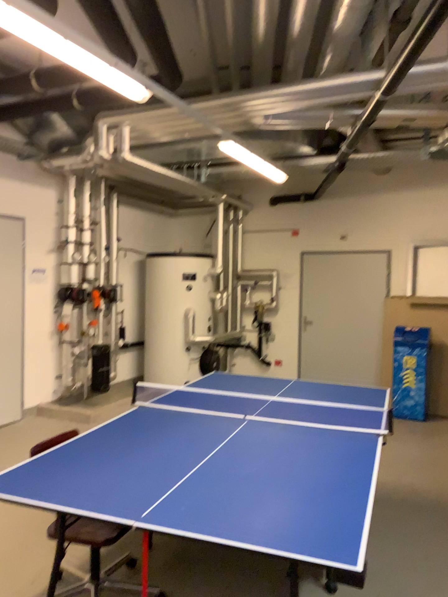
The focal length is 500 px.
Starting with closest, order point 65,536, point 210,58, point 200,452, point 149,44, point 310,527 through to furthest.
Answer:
point 310,527 → point 200,452 → point 65,536 → point 149,44 → point 210,58

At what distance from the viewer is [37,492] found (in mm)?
1938

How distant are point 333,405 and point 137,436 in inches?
43.6

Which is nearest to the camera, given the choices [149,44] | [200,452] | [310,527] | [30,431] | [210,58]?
[310,527]

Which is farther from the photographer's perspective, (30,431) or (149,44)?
(30,431)

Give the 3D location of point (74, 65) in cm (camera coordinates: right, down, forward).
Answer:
(-78, -119, 262)

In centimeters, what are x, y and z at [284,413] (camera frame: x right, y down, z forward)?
(36, 71, 293)

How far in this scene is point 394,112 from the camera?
418cm

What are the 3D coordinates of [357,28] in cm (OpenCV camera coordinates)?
(92, -181, 343)

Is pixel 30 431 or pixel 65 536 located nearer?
pixel 65 536

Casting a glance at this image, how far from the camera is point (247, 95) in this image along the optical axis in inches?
155

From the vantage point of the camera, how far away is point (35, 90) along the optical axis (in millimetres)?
3902

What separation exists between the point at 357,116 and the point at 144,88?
6.15 feet

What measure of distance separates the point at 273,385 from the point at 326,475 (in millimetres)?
991

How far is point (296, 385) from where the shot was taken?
10.0 feet

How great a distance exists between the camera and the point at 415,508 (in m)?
3.52

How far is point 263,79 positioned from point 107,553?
11.5ft

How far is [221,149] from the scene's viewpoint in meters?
4.45

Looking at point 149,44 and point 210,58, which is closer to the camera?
point 149,44

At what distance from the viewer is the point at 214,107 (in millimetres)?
3930

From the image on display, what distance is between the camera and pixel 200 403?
308 centimetres

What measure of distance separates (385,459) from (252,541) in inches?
130

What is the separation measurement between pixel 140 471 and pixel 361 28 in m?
3.17
